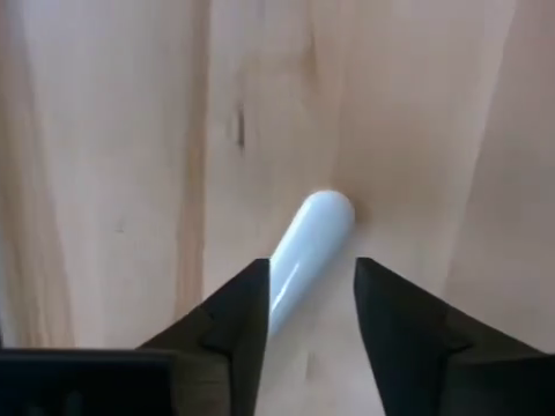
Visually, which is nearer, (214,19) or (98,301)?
(214,19)

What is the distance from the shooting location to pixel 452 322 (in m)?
0.07

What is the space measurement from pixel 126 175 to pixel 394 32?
0.10m

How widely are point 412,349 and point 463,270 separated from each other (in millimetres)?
60

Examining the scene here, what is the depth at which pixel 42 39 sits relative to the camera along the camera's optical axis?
11.8cm

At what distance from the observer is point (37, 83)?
0.12 m

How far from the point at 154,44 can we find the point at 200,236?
2.46 inches

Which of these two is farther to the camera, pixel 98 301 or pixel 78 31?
pixel 98 301

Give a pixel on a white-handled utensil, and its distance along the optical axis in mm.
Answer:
(304, 247), 120 mm

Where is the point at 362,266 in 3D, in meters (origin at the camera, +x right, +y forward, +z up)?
(0.022, 0.098, -0.015)

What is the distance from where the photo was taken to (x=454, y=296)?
0.398ft

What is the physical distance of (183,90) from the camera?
0.12 metres

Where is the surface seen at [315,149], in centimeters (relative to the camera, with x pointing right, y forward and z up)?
(1.1, 11.5, 1.8)

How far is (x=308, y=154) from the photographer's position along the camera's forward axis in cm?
11.5

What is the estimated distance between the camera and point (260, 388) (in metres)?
0.15

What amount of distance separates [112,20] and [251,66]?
0.146ft

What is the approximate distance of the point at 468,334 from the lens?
6.2 centimetres
